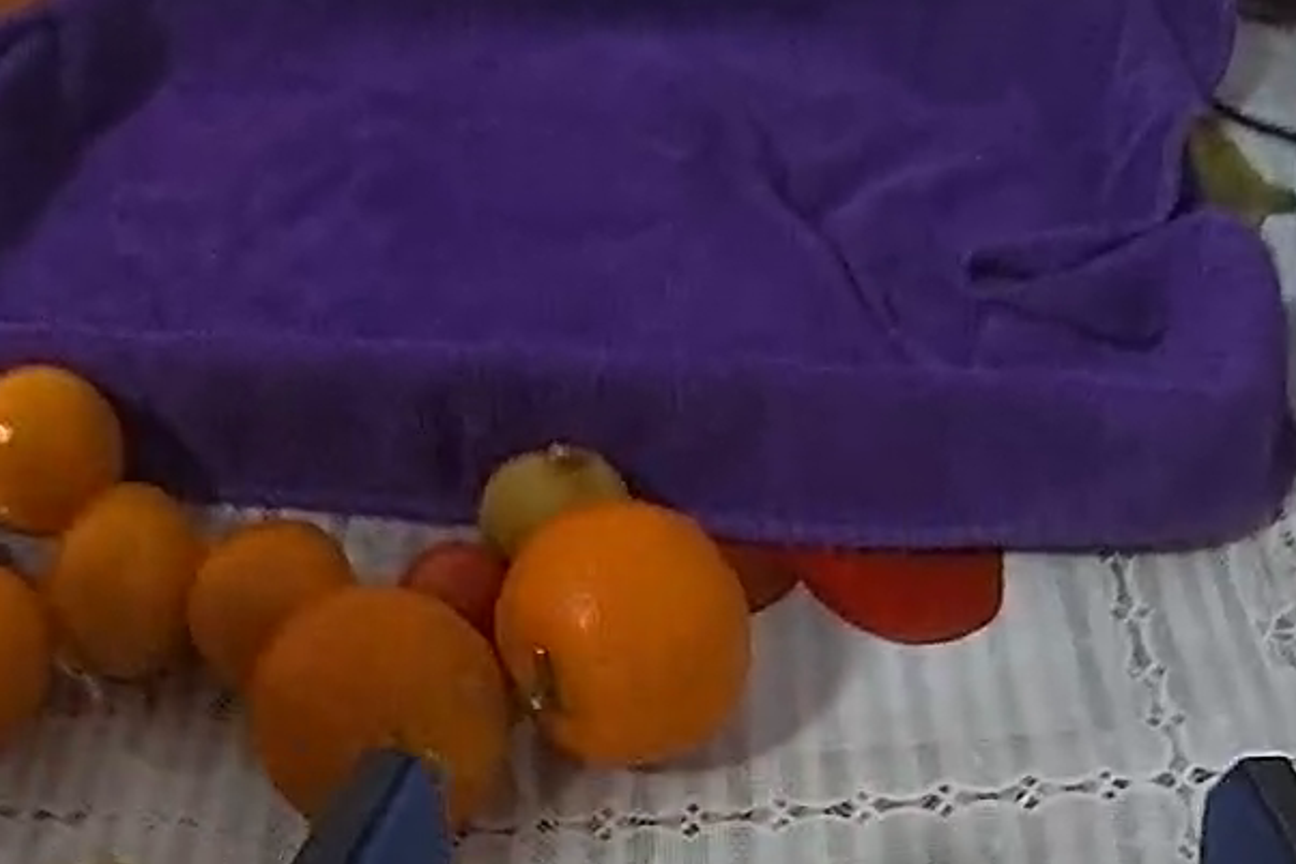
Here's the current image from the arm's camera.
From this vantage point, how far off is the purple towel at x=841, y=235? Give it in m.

0.312

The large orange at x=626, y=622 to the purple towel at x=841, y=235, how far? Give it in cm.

14.2

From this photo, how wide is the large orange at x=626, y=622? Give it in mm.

40

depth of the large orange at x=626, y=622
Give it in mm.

197

